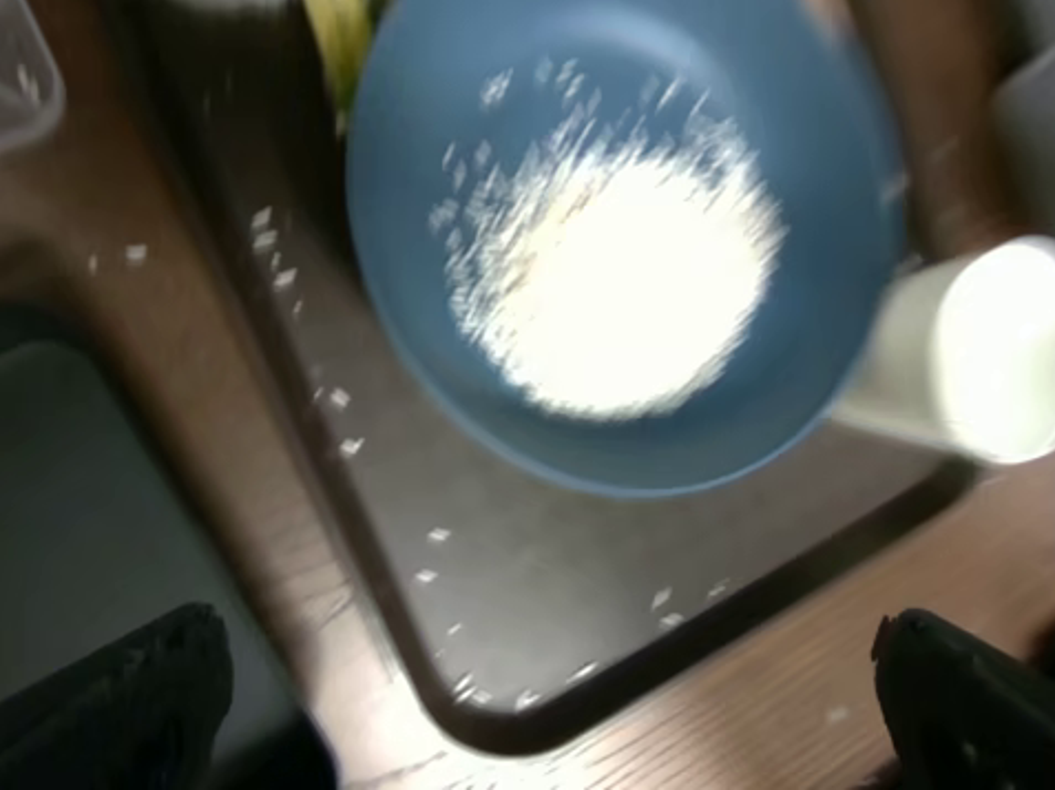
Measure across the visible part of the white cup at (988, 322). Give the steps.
Actual size: about 7.7 cm
Opposite edges: (954, 451), (1010, 241)
Size in pixels = sqrt((1010 - 954)^2 + (451 - 241)^2) = 217 px
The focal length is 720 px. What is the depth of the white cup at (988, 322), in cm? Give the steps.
Depth = focal length * actual size / size in pixels = 720 * 7.7 / 217 = 25.5 cm
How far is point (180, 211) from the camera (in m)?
0.24
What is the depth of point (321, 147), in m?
0.25
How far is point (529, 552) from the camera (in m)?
0.28
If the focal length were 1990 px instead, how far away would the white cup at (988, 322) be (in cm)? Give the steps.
Depth = focal length * actual size / size in pixels = 1990 * 7.7 / 217 = 70.6 cm
